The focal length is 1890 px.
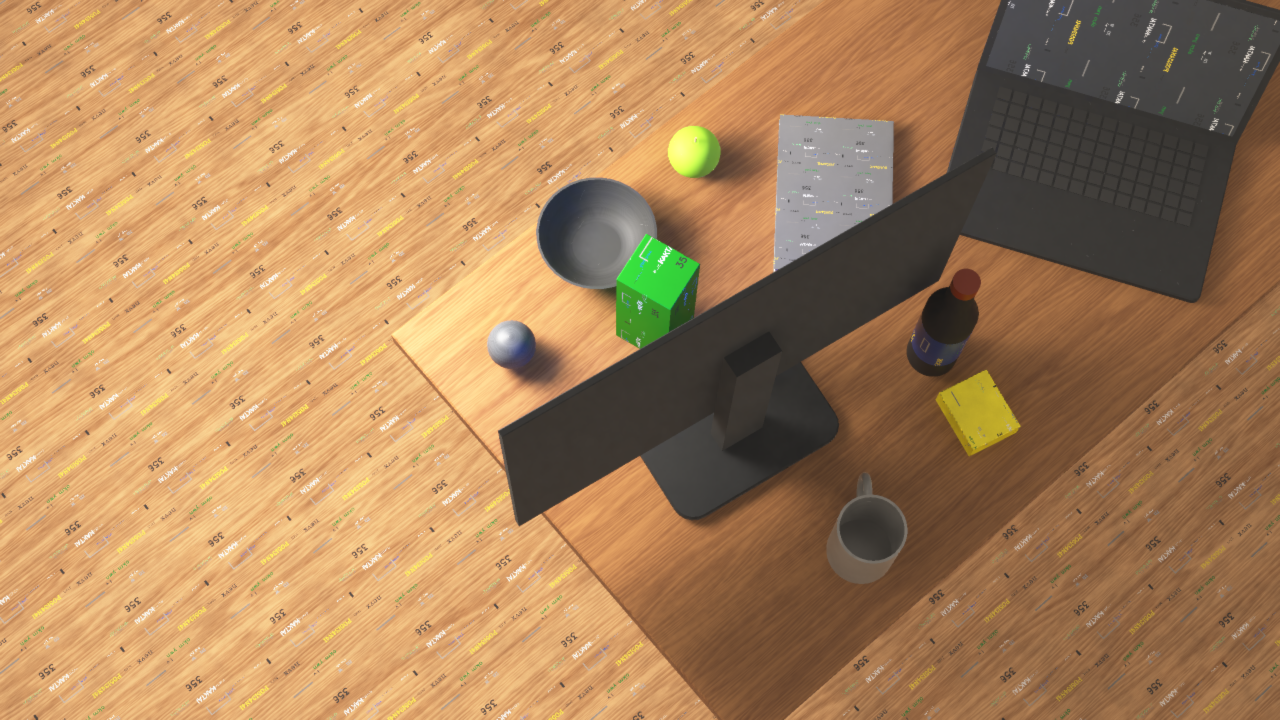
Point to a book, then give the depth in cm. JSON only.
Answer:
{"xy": [828, 179], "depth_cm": 228.1}

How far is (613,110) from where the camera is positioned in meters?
3.231

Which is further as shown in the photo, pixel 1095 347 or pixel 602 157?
pixel 602 157

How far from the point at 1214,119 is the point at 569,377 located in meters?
0.842

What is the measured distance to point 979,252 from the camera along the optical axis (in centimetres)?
226.9

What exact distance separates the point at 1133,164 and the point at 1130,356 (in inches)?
9.58

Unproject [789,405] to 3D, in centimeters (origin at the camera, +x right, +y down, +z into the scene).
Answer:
(17.3, 5.3, 219.3)

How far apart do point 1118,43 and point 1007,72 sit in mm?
143

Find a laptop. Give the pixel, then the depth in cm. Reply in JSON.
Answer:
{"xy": [1114, 131], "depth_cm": 230.9}

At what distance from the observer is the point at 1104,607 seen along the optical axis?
9.730 ft

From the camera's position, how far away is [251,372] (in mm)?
3070

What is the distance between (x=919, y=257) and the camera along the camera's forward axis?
2.023 metres

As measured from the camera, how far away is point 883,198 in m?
2.274

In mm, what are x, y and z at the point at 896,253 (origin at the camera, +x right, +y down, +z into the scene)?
(265, -110, 1956)

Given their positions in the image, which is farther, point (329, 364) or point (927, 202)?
point (329, 364)

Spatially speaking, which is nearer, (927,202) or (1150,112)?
(927,202)

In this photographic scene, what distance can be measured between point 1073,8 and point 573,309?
2.257 feet

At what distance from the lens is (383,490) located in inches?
118.49

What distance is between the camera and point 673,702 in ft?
9.540
